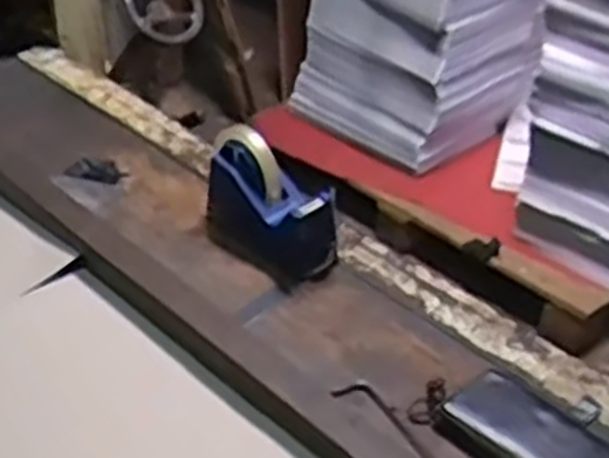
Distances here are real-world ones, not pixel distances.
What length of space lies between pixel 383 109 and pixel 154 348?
1846mm

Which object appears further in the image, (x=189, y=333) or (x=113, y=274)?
(x=113, y=274)

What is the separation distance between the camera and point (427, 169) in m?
2.712

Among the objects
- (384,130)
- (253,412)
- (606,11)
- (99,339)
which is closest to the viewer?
(253,412)

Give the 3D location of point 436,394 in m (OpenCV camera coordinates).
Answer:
(0.118, 0.149, 0.839)

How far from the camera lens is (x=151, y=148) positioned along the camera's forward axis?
1.181 metres

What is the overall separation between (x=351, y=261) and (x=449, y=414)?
0.261 meters

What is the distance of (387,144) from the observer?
2.705 m

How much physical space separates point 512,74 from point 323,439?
2086 millimetres

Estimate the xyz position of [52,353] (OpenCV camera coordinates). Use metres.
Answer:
(-0.248, 0.122, 0.886)

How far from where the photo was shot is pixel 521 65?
8.625 ft

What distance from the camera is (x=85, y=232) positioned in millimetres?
990

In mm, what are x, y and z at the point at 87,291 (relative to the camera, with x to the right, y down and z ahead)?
(-224, 64, 933)

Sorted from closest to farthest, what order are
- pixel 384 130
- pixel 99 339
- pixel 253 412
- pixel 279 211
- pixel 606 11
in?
pixel 253 412 → pixel 99 339 → pixel 279 211 → pixel 606 11 → pixel 384 130

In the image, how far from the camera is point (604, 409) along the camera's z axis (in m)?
0.839

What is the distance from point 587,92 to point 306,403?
4.871 feet

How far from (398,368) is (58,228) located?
1.334 feet

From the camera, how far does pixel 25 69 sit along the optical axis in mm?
1411

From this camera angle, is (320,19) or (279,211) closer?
(279,211)

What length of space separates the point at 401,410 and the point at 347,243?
26.9 cm

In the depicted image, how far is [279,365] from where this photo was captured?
815 millimetres

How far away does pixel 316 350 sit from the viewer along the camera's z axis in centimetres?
87.6
